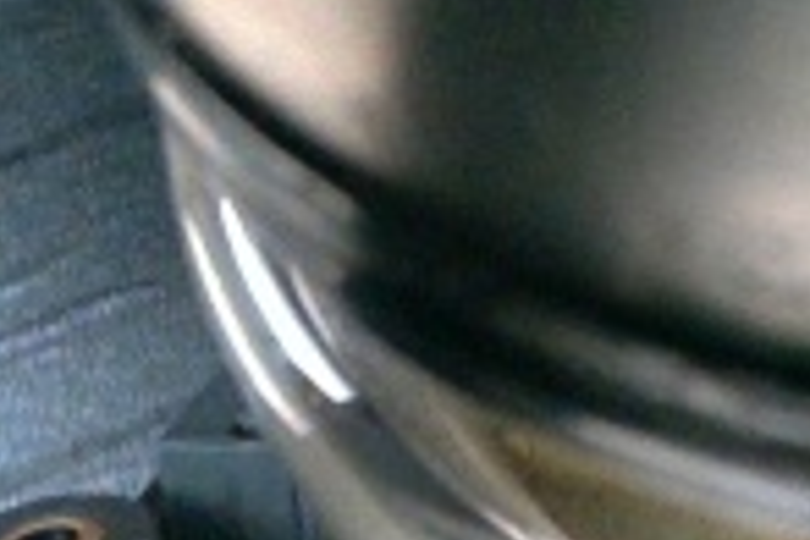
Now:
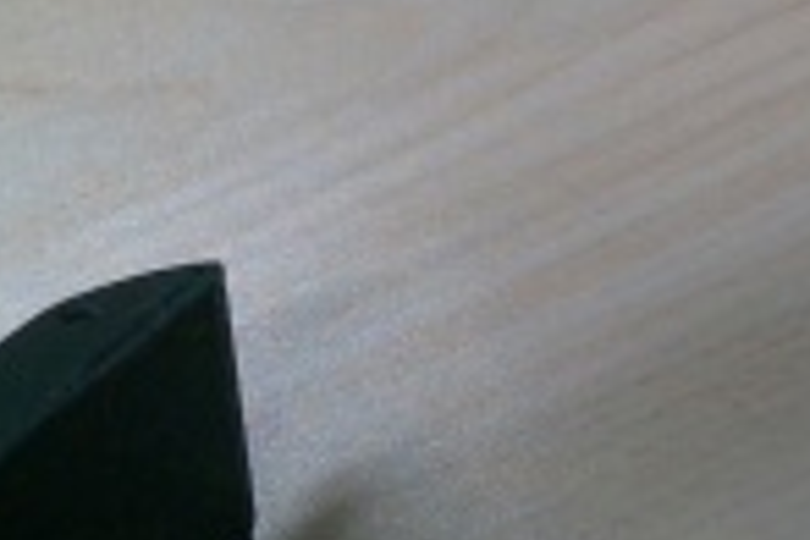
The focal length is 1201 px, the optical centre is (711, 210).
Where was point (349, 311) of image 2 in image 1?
out of view
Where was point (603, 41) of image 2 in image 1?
out of view
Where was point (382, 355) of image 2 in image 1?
out of view
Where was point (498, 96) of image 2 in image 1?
out of view
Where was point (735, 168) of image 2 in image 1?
out of view
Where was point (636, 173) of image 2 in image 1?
out of view
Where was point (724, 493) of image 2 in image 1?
out of view
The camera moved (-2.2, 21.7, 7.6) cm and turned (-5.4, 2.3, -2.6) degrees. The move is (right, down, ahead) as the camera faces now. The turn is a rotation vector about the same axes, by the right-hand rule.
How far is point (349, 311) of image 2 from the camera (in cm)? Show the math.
Match in image 1: out of view, so can't triangulate
Depth by eye ≈ 16.0 cm
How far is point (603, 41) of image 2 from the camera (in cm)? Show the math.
Match in image 1: out of view, so can't triangulate
Depth by eye ≈ 18.2 cm
